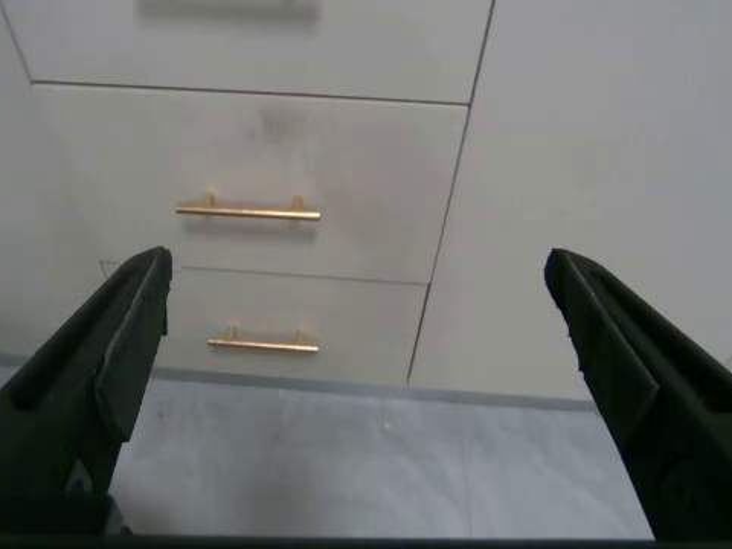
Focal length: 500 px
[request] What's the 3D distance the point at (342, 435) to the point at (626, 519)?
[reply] roughly 40 centimeters
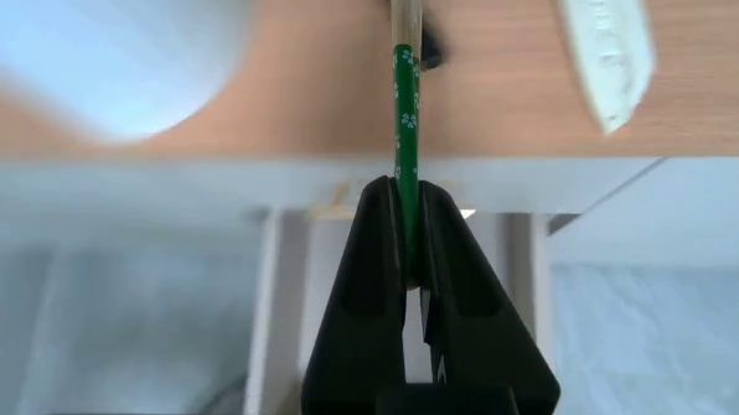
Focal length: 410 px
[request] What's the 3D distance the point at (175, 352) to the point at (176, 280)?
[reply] roughly 18 centimeters
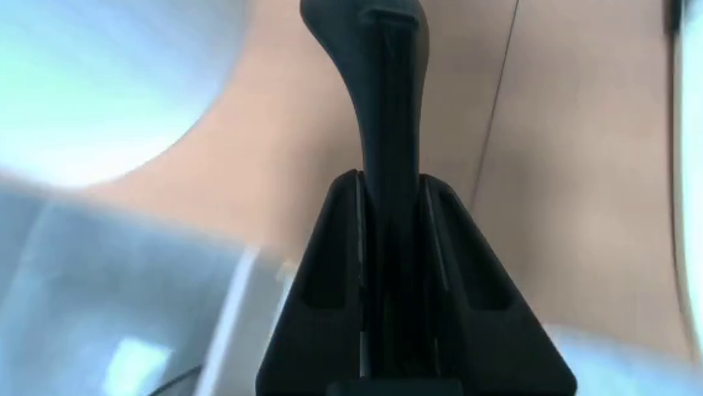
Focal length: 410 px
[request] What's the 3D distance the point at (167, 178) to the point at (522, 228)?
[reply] roughly 17 centimeters
